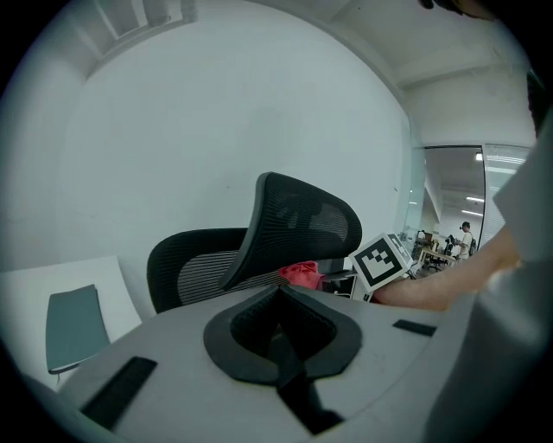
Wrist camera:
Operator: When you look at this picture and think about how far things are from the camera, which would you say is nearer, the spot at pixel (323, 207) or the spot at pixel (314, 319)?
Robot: Looks like the spot at pixel (314, 319).
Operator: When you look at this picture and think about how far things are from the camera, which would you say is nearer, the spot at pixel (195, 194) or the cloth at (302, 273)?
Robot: Looks like the cloth at (302, 273).
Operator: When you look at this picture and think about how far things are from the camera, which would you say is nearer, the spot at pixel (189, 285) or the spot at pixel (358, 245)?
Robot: Looks like the spot at pixel (189, 285).
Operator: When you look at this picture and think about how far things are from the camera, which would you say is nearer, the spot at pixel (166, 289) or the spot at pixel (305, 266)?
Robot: Looks like the spot at pixel (166, 289).
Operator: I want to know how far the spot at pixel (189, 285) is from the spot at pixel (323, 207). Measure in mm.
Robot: I'd say 280 mm.
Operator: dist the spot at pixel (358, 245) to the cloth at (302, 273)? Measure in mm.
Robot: 187 mm
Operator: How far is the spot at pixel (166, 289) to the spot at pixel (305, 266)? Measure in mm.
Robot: Roughly 241 mm in a straight line.
